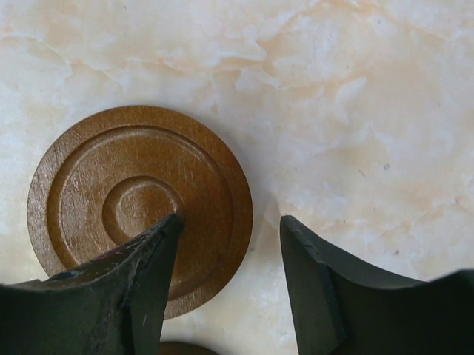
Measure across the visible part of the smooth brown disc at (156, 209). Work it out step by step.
Physical size ≈ 11.1 cm
Opposite edges: (38, 166), (248, 243)
Size in the image = √((248 - 38)² + (243 - 166)²) = 224 px
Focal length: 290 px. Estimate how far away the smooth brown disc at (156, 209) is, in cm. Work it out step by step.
Depth = focal length · physical size / size in the image = 290 · 11.1 / 224 = 14.4 cm
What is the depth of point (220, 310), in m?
0.165
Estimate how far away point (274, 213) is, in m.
0.160
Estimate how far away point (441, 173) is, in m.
0.166
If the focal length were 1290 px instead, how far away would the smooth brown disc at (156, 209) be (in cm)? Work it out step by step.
Depth = focal length · physical size / size in the image = 1290 · 11.1 / 224 = 63.9 cm
